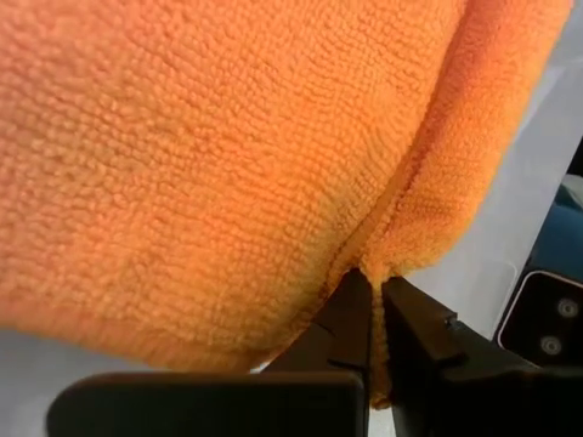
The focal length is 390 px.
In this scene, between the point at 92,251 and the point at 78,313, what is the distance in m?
0.011

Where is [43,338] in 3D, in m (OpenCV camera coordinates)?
(-0.043, 0.021, 0.072)

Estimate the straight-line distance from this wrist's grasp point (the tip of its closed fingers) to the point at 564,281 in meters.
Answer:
0.128

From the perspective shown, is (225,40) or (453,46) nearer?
(225,40)

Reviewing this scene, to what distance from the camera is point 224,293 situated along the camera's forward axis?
0.083 metres

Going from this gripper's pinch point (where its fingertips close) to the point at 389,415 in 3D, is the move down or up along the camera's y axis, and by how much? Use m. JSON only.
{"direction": "down", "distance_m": 0.055}

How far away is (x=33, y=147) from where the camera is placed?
62 millimetres

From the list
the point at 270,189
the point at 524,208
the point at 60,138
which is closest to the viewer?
the point at 60,138

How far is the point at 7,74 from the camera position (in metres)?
0.059

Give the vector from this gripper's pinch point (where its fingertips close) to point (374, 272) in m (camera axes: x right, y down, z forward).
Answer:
(0.000, -0.006, -0.010)

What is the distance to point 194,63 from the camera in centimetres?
7.2

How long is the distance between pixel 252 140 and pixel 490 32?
0.252 ft

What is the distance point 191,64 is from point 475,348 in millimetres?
68

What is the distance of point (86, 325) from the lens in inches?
2.78

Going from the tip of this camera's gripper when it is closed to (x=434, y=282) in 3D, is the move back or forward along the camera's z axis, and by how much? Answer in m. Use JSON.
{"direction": "forward", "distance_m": 0.031}

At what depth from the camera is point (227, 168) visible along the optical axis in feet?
0.260

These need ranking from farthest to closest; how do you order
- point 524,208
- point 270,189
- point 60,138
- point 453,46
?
point 524,208, point 453,46, point 270,189, point 60,138

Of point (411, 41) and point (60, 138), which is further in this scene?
point (411, 41)

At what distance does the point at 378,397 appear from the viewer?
0.083 m

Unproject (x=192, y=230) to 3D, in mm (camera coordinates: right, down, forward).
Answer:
(-19, 2, 78)

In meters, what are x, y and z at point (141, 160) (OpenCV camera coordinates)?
(-0.026, -0.010, 0.071)

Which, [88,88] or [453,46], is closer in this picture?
[88,88]

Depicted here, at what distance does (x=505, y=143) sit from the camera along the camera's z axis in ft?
0.357

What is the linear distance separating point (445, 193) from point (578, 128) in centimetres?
13.2

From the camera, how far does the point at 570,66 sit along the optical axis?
0.160m

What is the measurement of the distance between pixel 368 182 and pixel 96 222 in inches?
2.43
